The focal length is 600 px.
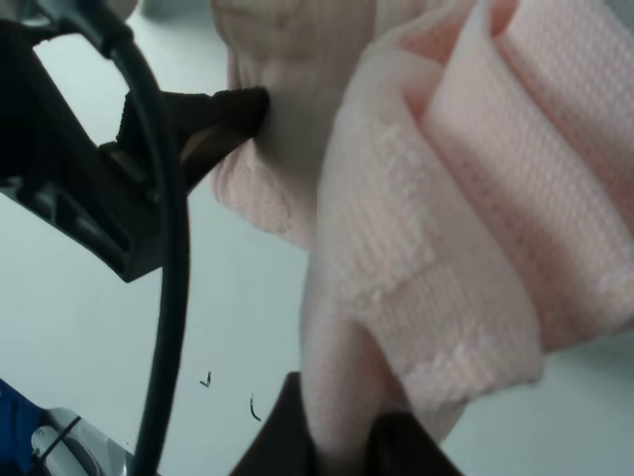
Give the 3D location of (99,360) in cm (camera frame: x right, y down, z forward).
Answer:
(-14.7, 8.1, 40.7)

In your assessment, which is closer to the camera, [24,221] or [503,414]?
[503,414]

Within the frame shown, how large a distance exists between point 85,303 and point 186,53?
0.197 metres

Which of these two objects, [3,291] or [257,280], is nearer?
[257,280]

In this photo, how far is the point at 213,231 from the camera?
0.295 metres

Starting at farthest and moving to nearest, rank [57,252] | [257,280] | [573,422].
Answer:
[57,252]
[257,280]
[573,422]

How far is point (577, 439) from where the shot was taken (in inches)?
8.50

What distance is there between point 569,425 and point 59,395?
384mm

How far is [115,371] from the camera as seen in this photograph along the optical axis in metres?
0.400

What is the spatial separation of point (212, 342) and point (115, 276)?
0.253 feet

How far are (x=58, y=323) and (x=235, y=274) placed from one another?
0.191 meters

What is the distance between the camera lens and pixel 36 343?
1.491ft

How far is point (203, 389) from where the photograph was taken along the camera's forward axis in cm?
34.9

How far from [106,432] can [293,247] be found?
10.43 inches

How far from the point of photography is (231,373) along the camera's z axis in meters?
0.328

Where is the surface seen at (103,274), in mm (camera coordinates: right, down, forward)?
(-129, 21, 363)

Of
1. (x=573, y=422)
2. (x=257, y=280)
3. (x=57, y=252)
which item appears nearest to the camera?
(x=573, y=422)

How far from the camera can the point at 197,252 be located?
307mm

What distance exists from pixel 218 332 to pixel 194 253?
1.79 inches

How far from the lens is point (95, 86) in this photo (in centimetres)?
30.7

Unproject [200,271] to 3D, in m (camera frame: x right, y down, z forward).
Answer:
(-0.061, 0.016, 0.311)

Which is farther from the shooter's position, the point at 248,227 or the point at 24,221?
the point at 24,221

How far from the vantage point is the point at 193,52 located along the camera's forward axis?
0.262m
